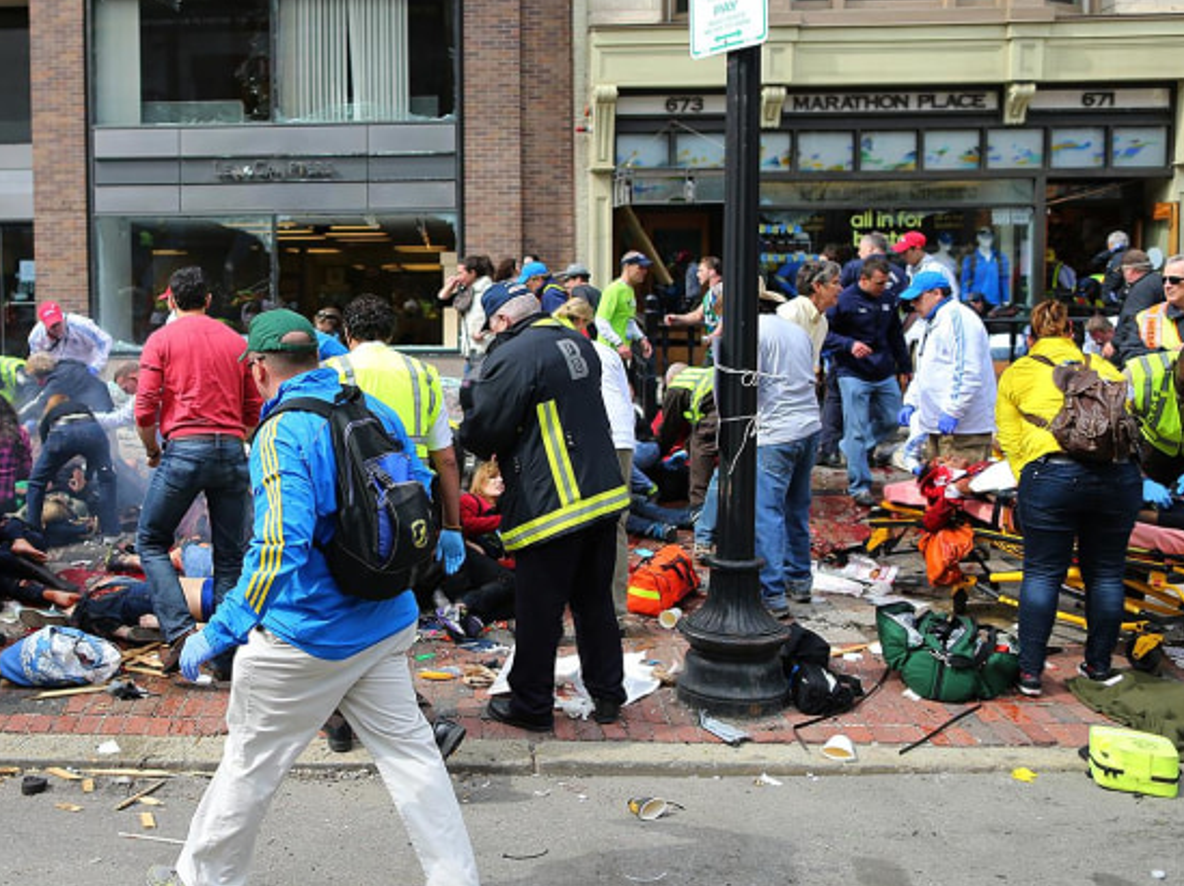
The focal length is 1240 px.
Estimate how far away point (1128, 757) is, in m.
4.887
